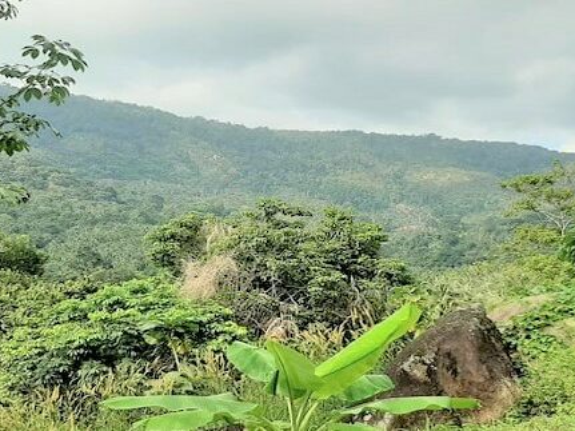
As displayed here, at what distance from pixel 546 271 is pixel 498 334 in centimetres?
495

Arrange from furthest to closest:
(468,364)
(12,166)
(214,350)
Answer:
(12,166), (214,350), (468,364)

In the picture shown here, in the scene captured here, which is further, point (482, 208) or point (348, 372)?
point (482, 208)

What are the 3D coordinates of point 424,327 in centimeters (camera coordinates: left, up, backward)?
(-109, -88, -547)

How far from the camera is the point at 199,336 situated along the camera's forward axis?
601 centimetres

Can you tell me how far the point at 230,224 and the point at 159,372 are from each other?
372 cm

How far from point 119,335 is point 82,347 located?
36cm

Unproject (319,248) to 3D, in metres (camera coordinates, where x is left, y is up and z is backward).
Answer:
(-0.38, -0.40, -8.26)

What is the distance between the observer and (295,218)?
8938 mm

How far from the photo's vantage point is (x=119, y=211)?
3851 cm

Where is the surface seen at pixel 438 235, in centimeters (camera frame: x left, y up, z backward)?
(-893, -119, -4094)

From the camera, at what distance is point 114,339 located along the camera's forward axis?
5804mm

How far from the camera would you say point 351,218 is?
8.65 m

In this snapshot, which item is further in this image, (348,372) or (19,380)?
(19,380)

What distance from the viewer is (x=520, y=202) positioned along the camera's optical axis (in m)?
18.6

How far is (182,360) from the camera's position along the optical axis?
18.7 ft

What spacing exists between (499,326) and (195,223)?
5118mm

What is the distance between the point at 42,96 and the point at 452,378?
2.89 m

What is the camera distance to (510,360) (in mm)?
4586

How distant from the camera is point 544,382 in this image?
166 inches

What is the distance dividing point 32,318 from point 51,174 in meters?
39.9

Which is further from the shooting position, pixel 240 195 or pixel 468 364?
pixel 240 195

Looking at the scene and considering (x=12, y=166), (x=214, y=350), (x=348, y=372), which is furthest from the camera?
(x=12, y=166)
